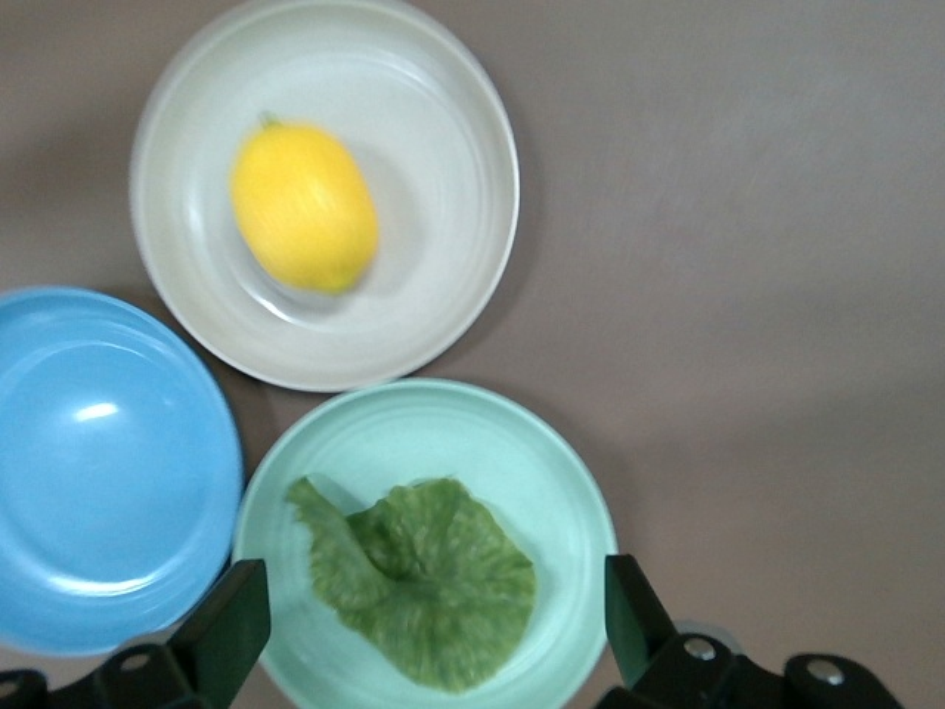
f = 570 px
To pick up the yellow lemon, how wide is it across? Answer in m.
0.059 meters

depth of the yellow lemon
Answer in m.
0.244 meters

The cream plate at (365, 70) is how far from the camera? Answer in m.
0.287 meters

